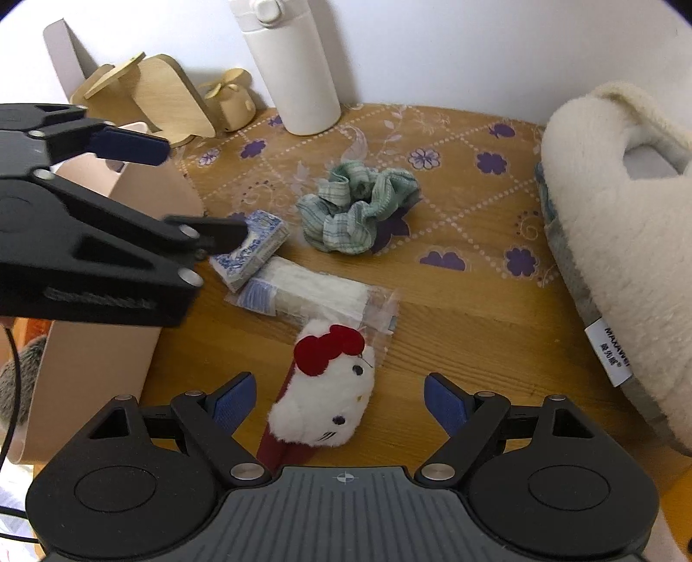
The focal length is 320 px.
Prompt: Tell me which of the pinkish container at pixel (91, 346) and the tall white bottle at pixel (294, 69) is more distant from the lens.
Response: The tall white bottle

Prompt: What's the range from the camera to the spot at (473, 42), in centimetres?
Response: About 20 centimetres

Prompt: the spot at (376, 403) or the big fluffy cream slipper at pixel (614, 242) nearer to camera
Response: The big fluffy cream slipper at pixel (614, 242)

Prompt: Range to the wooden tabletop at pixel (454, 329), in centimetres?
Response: About 20 centimetres

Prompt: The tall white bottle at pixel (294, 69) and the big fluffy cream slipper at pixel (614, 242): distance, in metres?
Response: About 0.27 metres

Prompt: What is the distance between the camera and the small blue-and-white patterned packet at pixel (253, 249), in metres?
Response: About 0.22 metres

